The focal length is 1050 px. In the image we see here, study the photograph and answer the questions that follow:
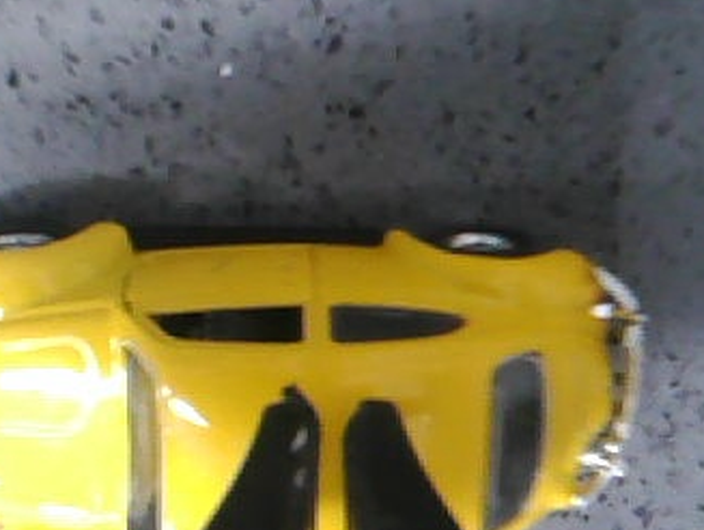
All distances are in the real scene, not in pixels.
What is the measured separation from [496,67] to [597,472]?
6.1cm

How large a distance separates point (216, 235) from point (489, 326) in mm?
50

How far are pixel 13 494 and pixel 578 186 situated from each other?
0.10 meters

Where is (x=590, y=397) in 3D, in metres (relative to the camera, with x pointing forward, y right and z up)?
(0.143, 0.032, -0.017)

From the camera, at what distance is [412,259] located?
0.14 metres

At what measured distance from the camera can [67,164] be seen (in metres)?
0.16

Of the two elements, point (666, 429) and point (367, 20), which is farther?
point (666, 429)

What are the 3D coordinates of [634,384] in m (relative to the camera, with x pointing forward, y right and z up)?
(0.150, 0.039, -0.016)

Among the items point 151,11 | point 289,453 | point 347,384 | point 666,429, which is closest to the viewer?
point 289,453

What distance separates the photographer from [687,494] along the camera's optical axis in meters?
0.18

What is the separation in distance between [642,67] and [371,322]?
6.3cm

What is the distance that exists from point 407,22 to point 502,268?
41 mm

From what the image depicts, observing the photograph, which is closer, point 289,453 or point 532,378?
point 289,453

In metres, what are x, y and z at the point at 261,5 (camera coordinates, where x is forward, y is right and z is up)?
(0.156, -0.014, 0.039)

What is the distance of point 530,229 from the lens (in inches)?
6.69

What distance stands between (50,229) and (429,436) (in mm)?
70

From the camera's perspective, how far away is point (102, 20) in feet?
0.51

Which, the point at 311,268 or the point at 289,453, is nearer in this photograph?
the point at 289,453

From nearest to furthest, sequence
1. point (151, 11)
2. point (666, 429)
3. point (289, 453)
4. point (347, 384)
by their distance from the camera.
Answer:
point (289, 453) → point (347, 384) → point (151, 11) → point (666, 429)

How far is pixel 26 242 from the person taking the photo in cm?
15.2

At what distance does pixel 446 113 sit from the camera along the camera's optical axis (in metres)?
0.16

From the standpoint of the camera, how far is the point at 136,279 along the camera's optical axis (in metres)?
0.14

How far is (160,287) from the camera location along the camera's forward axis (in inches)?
5.48
